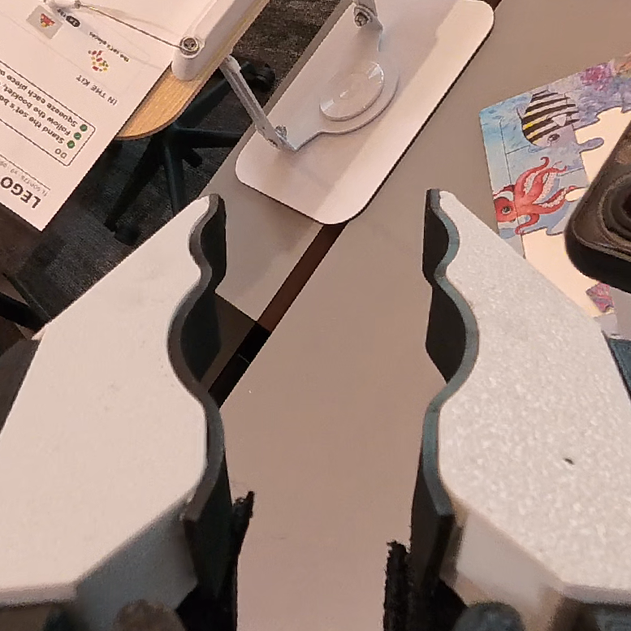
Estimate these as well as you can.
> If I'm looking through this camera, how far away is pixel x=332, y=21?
62.1 cm
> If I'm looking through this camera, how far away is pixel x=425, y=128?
49.8 cm
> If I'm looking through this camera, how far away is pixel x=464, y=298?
10.0 cm
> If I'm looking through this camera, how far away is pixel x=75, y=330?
9.5 cm
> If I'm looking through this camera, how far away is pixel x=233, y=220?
57.5 cm
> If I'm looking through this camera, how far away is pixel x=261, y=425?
46.9 cm
